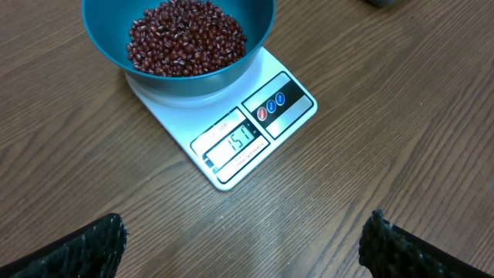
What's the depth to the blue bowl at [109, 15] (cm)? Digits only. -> 24.0
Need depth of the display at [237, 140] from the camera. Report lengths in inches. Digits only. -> 10.6
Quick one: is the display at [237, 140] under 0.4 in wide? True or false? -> False
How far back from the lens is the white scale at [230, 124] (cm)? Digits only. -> 27.1
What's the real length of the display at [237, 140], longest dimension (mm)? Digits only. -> 52
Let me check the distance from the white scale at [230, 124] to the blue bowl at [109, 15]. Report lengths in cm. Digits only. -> 15.9
